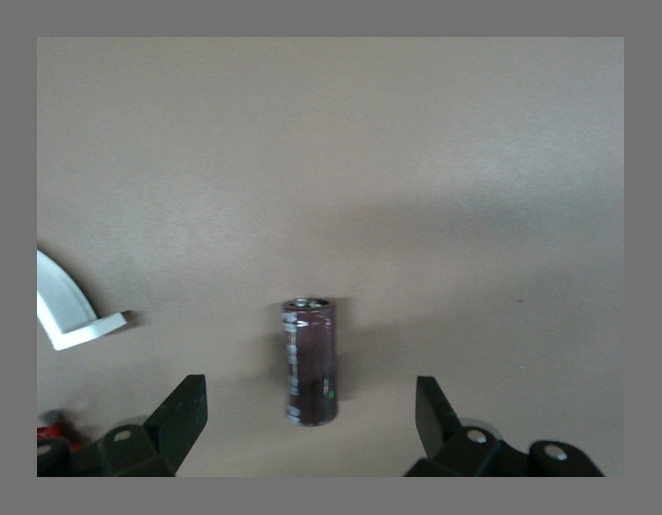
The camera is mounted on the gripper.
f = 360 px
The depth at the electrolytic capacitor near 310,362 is 17.9 cm.
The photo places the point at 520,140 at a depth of 19.7 cm.
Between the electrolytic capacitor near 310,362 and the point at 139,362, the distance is 10.7 cm.
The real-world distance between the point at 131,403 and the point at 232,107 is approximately 18.2 cm.
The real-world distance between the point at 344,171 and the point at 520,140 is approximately 10.0 cm.
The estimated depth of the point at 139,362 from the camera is 20.8 cm.
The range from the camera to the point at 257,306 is 20.5 cm.
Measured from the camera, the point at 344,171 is 19.8 cm away.
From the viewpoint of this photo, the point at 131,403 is 21.0 cm away.
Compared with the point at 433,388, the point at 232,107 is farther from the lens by 5.8 cm.
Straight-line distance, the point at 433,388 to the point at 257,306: 10.9 cm.
